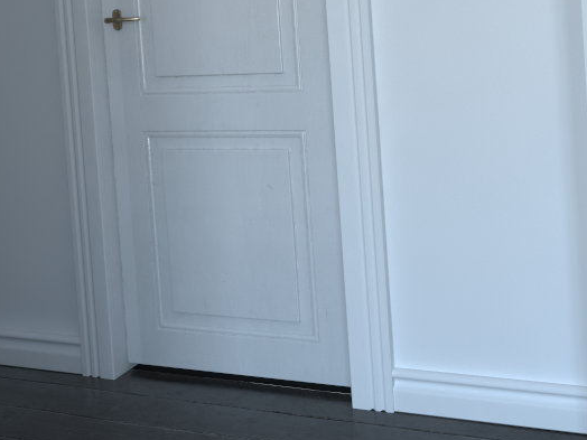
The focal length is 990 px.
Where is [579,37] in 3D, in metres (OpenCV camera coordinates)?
(0.72, -0.45, 2.44)

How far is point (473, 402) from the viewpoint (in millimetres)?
2767

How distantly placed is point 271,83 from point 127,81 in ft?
1.64

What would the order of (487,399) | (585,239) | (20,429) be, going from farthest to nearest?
(20,429), (487,399), (585,239)

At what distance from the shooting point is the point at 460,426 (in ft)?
9.06

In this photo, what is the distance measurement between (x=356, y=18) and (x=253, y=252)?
801 mm

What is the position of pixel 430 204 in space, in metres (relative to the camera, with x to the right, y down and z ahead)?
(0.37, -0.04, 2.70)

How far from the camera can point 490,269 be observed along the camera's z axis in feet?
8.80

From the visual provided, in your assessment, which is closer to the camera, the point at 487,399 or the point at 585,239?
the point at 585,239

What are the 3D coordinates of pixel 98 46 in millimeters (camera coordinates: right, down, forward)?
(-613, -538, 3045)

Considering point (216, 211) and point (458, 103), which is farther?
point (216, 211)

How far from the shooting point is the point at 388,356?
2.83 metres

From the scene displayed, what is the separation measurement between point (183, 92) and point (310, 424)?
1021 millimetres

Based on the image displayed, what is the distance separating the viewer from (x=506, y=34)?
2.51 m

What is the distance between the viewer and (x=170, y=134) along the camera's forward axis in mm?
3053

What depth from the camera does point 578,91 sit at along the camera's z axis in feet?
8.11

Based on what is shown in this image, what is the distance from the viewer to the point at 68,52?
3039 millimetres

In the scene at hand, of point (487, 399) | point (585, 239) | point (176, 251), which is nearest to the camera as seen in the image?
point (585, 239)

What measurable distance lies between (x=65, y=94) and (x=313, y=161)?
83 cm

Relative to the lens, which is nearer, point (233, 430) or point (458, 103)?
point (458, 103)

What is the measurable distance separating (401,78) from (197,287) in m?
0.96

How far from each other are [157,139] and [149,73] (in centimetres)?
21

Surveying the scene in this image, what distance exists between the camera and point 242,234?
9.93ft
